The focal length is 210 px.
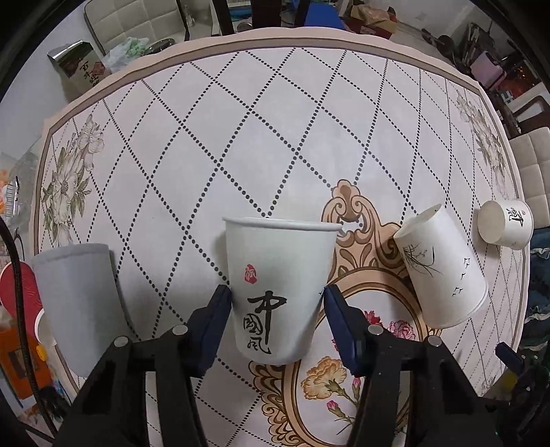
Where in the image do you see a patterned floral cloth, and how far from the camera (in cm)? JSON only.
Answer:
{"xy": [241, 138], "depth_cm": 17.0}

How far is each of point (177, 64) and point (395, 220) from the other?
300mm

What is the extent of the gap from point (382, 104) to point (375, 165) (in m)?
0.08

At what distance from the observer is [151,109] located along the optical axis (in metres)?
0.17

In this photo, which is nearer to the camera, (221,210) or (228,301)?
(228,301)

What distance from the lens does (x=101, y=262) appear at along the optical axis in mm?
124

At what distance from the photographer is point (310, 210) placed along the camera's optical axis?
16.9cm

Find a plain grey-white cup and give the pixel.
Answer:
(77,303)

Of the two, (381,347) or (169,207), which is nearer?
(381,347)

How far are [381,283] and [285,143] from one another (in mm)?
149

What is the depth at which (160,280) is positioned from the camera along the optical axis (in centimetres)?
15.9

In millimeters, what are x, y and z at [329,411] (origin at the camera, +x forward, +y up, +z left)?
(157, -187, -56)

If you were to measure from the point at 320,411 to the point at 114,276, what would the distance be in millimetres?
247

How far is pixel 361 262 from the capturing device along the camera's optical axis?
16.8cm

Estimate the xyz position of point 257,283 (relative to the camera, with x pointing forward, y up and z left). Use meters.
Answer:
(0.102, -0.025, 0.009)

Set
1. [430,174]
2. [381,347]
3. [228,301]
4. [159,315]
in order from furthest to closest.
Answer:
[430,174] → [159,315] → [228,301] → [381,347]

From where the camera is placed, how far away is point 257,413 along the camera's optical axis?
0.15 meters

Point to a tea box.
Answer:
[81, 67]

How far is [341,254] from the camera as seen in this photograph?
16.7cm

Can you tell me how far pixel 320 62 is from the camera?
18.1cm
